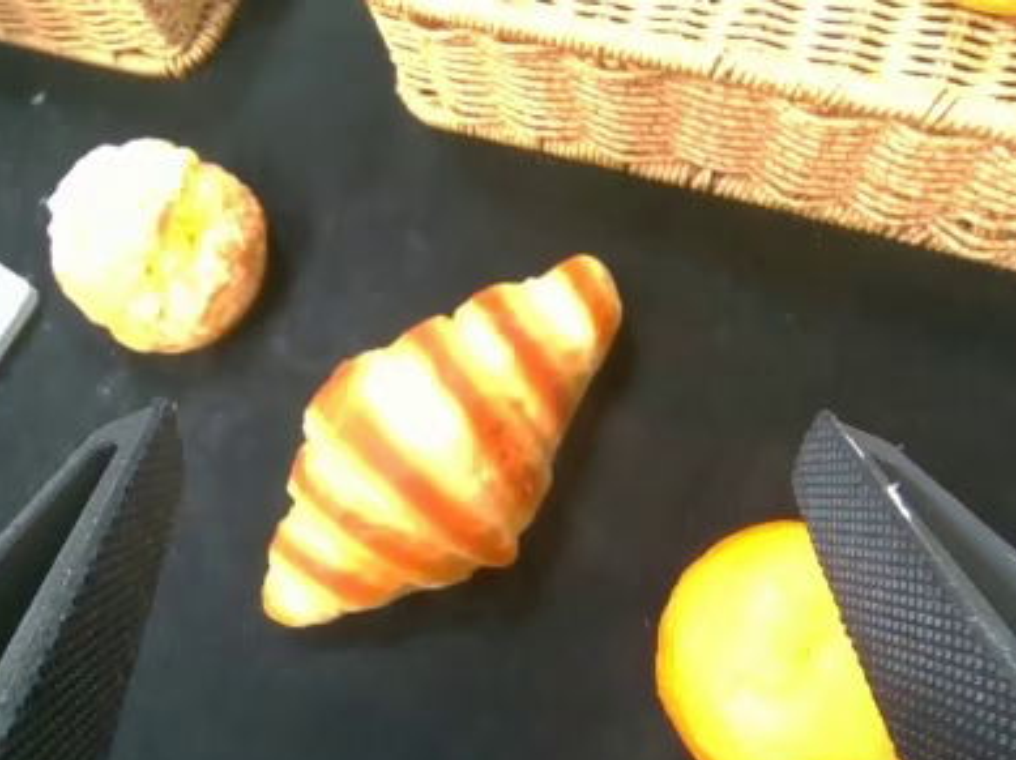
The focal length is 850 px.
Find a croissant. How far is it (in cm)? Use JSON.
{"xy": [432, 447], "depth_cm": 24.8}
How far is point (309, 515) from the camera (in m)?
0.27
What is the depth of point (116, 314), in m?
0.31
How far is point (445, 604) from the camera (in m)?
0.28
